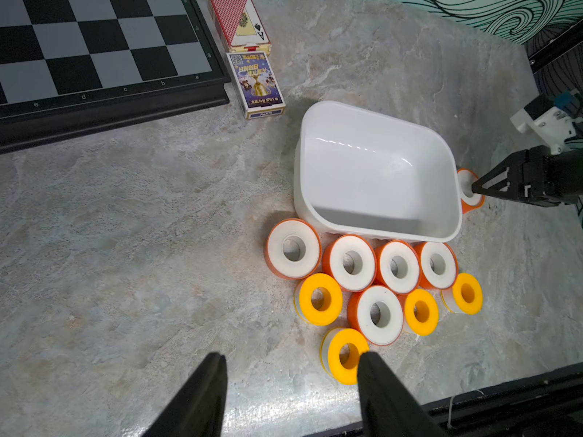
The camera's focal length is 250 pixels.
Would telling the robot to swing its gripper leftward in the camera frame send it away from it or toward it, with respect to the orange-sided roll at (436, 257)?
away from it
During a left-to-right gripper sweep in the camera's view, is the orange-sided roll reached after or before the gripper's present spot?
after
